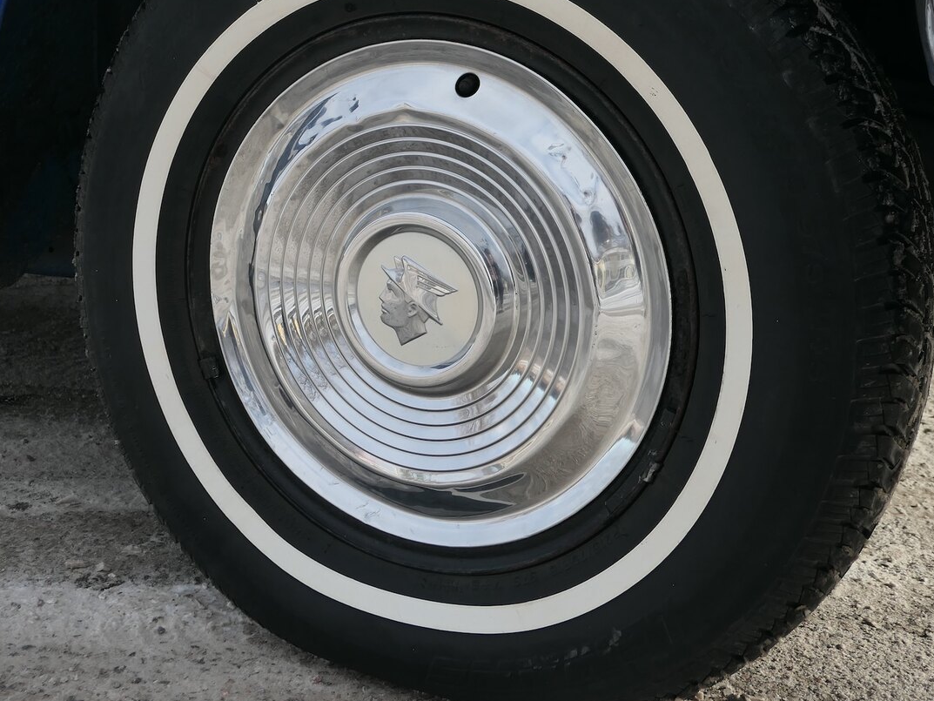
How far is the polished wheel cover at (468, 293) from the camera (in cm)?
89.3
